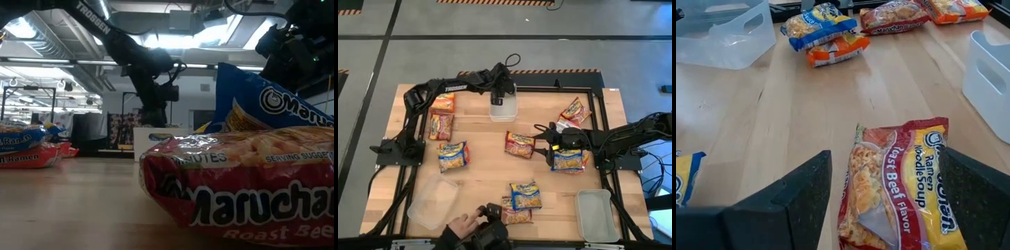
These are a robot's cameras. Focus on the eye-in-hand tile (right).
Along the approach direction, how far must the gripper still advance to reach the red Roast Beef packet located at column 896, row 181? Tell me briefly.
Answer: About 68 mm along the axis.
so is the red Roast Beef packet located at column 896, row 181 left of the tool tip or what
Yes or no?
Answer: No.
